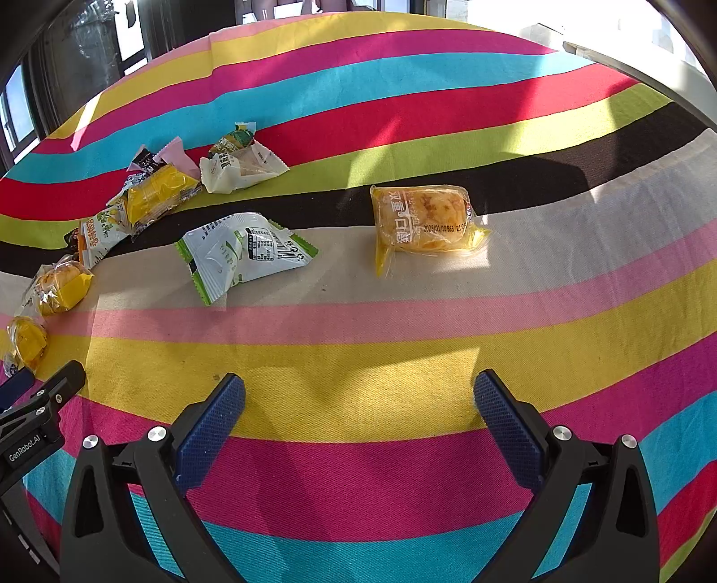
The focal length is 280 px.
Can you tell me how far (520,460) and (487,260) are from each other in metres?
0.12

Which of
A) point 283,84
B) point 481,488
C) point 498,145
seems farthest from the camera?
point 283,84

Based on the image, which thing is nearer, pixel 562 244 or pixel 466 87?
pixel 562 244

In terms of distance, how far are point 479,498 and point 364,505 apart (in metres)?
0.05

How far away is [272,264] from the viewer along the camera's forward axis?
14.0cm

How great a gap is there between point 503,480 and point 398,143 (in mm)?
238

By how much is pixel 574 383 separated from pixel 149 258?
0.29 metres

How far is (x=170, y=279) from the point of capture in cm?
15.3

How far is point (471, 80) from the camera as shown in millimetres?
199

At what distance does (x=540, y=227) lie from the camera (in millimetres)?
151

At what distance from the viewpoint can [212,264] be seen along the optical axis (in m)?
0.13

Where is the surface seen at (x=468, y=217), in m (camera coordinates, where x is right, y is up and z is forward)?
(0.058, 0.043, 0.135)

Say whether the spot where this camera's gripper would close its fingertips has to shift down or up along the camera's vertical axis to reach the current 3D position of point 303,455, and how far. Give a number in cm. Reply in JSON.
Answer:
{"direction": "down", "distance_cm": 2.6}

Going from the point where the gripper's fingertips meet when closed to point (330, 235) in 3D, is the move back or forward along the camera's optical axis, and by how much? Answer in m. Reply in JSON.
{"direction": "forward", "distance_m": 0.040}

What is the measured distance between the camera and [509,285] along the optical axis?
14.0 cm

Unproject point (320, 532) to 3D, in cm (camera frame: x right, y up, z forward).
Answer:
(-1.5, -9.0, 7.7)

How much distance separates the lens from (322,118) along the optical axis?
227 mm

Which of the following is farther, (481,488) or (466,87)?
(466,87)

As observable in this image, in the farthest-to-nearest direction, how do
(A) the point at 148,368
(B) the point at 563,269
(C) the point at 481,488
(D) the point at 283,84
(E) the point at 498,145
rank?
1. (D) the point at 283,84
2. (E) the point at 498,145
3. (B) the point at 563,269
4. (A) the point at 148,368
5. (C) the point at 481,488

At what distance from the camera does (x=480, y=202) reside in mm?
170

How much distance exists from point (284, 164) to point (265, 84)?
13.2 centimetres

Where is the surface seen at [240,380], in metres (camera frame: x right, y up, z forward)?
(-0.051, -0.036, 0.108)

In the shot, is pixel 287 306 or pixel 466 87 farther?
pixel 466 87

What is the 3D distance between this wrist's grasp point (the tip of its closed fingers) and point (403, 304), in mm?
40

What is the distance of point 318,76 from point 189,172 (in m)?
0.17

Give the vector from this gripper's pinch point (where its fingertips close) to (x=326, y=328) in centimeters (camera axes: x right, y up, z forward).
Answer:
(-1.7, 2.3, 0.2)

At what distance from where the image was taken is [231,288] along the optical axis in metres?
0.15
